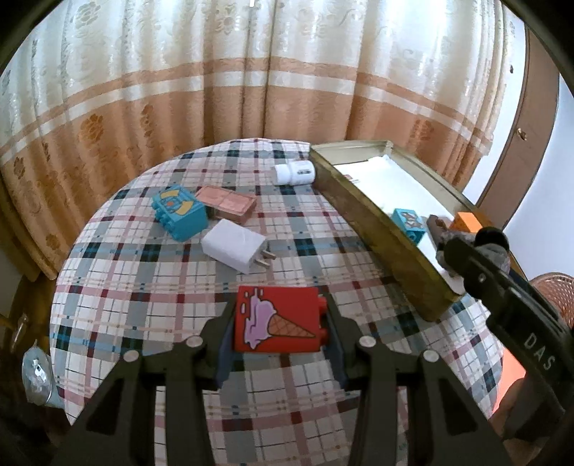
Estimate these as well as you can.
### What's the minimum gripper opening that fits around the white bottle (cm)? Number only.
3.5

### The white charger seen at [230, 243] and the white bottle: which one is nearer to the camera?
white charger

